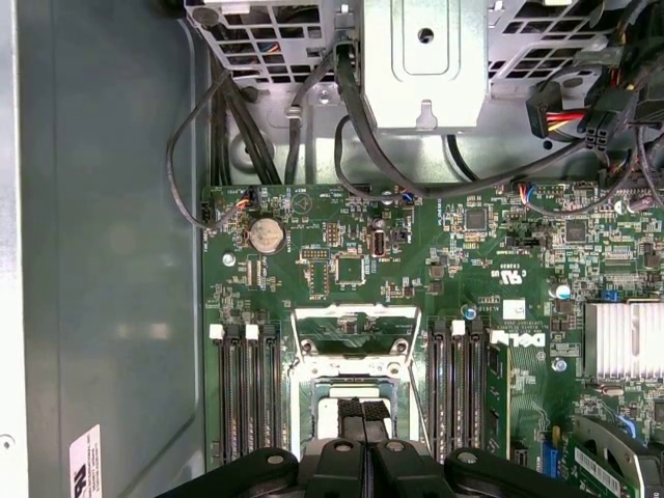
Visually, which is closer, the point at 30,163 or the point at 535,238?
the point at 30,163

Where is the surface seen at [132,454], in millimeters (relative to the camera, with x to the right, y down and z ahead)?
(-83, 84, 169)

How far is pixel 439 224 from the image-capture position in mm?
241

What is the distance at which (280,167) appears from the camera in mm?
261

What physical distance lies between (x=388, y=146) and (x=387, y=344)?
0.399 ft

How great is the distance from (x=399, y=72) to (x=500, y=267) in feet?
0.439

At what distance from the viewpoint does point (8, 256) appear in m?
0.098

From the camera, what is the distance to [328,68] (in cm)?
21.8

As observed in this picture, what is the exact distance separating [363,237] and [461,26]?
0.393 feet

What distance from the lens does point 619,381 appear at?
0.776ft

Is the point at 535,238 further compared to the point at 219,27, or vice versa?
the point at 535,238

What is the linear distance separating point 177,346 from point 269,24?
0.541 feet

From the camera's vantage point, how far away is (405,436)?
0.244 meters

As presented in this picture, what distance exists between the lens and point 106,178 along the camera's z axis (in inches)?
6.02

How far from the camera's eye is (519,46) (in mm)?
204

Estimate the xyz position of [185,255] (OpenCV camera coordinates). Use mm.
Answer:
(-82, 1, 229)

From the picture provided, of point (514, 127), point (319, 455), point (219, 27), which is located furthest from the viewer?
point (514, 127)

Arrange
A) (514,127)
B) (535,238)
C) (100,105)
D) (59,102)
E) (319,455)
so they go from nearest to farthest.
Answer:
(319,455), (59,102), (100,105), (535,238), (514,127)

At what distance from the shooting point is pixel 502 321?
24.1 centimetres

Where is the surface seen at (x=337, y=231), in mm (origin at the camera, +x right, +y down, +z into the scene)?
(3, -13, 243)

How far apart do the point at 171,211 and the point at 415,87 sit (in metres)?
0.134

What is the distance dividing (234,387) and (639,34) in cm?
26.0

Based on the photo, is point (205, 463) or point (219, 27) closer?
point (219, 27)
